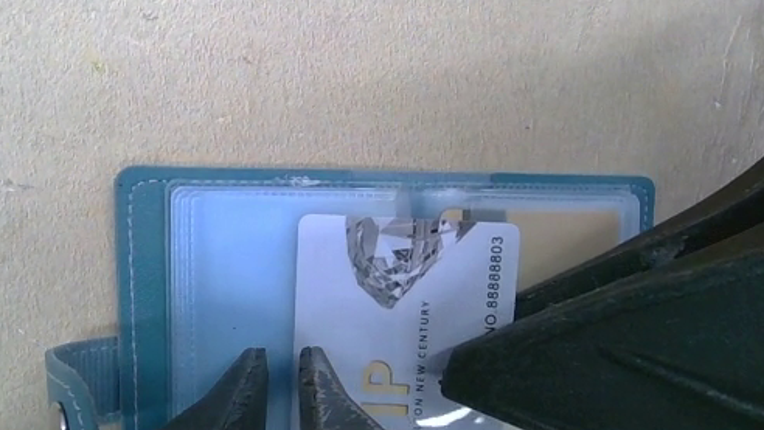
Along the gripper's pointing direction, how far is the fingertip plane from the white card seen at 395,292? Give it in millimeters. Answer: ~15 millimeters
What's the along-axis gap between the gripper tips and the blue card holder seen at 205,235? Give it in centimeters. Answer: ~2.1 centimeters
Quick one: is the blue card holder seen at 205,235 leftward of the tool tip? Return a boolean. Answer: true
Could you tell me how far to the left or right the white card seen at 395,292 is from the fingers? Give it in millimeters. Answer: right: 28 millimeters
